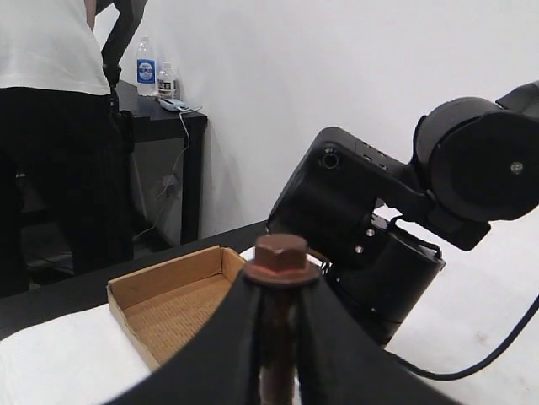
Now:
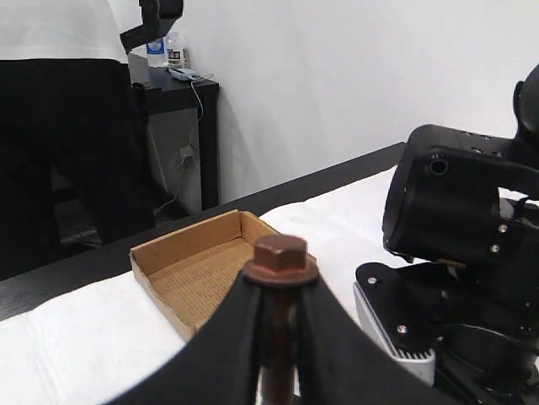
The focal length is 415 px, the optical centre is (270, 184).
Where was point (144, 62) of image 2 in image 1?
[134, 90]
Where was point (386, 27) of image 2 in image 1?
[371, 76]
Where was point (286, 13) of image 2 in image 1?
[277, 55]
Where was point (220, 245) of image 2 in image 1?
[199, 281]
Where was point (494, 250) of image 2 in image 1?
moved
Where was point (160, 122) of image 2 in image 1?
[145, 150]
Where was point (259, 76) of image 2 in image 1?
[247, 112]
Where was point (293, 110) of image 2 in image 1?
[279, 147]
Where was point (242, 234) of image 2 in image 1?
[223, 270]
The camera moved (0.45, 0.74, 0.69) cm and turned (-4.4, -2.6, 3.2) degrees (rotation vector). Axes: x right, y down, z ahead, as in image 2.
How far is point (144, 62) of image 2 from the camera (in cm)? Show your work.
Same point in image 1: (134, 90)
Lens distortion: small
With the camera's turn undone = (134, 90) rotated by (4.4, 2.6, -3.2) degrees = (146, 65)
Disparity in y = 65 - 62 = 3 px, too small to triangulate
Depth by eye ≈ 182.8 cm
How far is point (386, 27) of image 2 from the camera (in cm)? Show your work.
Same point in image 1: (371, 76)
Lens distortion: small
With the camera's turn undone = (371, 76) rotated by (4.4, 2.6, -3.2) degrees = (387, 33)
Disparity in y = 33 - 27 = 6 px, too small to triangulate
Depth by eye ≈ 82.6 cm
